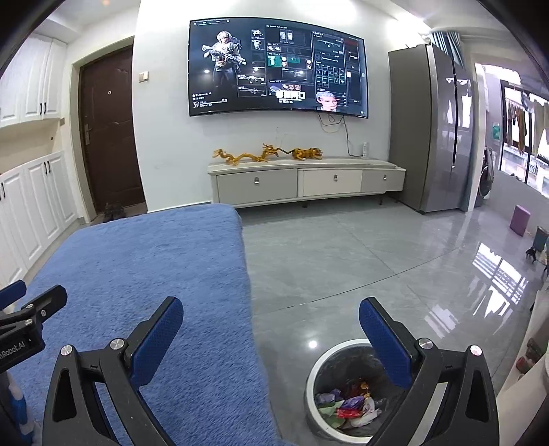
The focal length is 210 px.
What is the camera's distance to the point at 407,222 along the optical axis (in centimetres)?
154.4

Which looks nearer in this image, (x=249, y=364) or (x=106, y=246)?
(x=249, y=364)

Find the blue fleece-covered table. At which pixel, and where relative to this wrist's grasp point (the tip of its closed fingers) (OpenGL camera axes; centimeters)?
[137, 274], offset (-23.6, -2.7, -18.5)

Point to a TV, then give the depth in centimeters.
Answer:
(277, 65), 121.6 centimeters

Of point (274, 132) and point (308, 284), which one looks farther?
point (274, 132)

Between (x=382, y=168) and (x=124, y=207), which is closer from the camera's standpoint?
(x=382, y=168)

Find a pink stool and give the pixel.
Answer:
(519, 220)

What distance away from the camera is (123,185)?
1.93m

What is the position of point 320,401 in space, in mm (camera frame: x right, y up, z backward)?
(121, -396, -393)

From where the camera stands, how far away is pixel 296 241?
4.302 feet

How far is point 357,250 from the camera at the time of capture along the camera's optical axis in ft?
3.93

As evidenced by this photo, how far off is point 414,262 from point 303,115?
1410mm

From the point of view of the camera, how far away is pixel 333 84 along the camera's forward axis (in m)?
1.38

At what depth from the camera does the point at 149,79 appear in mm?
1077

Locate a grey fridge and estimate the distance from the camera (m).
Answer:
[428, 127], 1.300 m

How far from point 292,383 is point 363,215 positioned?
4.756ft

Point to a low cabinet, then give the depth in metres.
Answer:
(305, 182), 1.552 metres

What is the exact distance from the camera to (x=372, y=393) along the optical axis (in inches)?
16.32

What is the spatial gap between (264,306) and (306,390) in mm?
545

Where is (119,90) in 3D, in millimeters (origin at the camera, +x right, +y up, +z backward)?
(-1642, 1614, -1397)

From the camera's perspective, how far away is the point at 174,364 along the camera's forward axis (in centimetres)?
18.3

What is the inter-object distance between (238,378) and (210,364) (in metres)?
0.04
